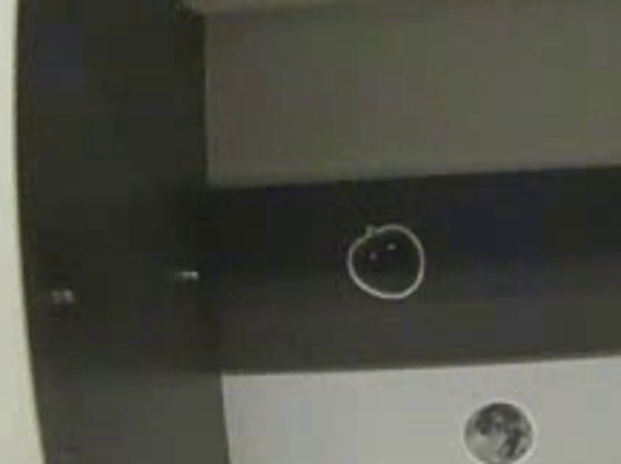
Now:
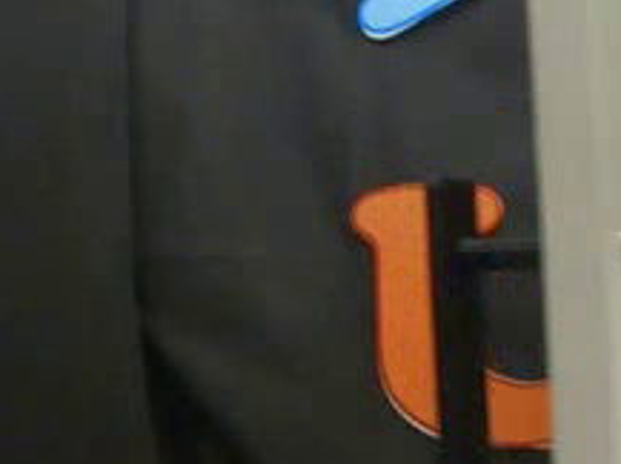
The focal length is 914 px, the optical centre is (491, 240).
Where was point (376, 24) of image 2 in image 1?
out of view
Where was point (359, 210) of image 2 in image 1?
out of view
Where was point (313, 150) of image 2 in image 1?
out of view
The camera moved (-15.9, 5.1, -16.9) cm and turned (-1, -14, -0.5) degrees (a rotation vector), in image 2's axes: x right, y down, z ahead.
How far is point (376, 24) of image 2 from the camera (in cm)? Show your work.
In image 1: out of view, so can't triangulate
Estimated depth: about 96.7 cm
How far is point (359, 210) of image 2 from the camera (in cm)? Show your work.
In image 1: out of view, so can't triangulate
Estimated depth: about 96.1 cm
